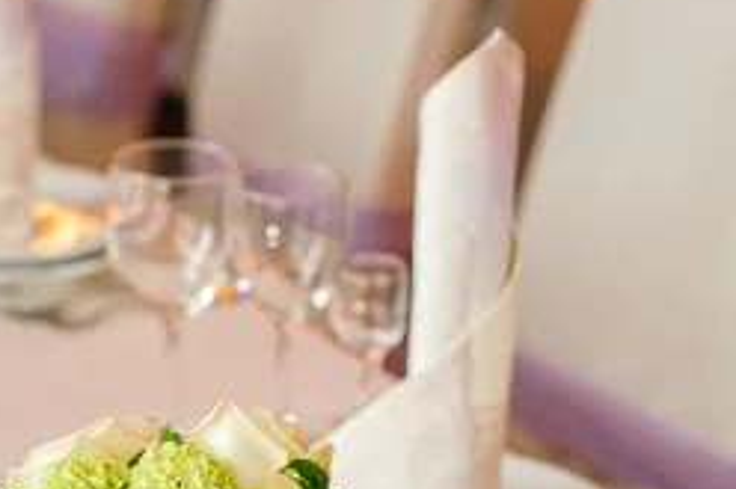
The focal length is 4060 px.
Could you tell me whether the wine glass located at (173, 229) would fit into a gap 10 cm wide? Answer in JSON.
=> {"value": true}
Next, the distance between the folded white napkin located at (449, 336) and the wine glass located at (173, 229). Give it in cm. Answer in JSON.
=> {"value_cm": 23.2}
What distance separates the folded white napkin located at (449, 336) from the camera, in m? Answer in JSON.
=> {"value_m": 2.026}
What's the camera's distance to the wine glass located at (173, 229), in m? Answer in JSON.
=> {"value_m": 2.202}
